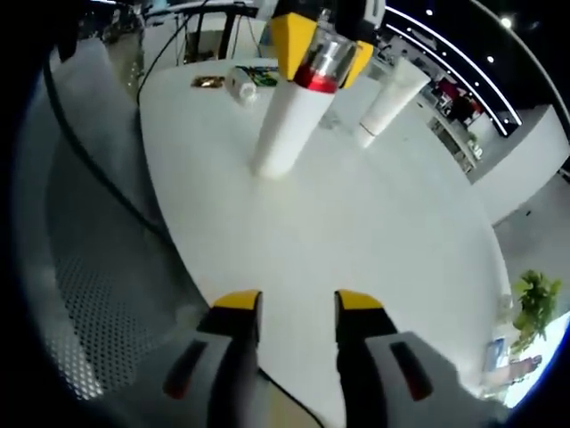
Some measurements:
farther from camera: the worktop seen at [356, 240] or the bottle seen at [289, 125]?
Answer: The worktop is further away.
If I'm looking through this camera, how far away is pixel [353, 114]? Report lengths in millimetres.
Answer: 391 mm or so.
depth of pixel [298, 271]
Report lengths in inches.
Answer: Its depth is about 6.7 in.
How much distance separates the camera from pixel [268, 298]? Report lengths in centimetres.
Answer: 14.9 cm.
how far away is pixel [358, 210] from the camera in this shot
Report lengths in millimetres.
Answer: Estimated at 237 mm.
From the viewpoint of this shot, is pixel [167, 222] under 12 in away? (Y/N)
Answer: Y
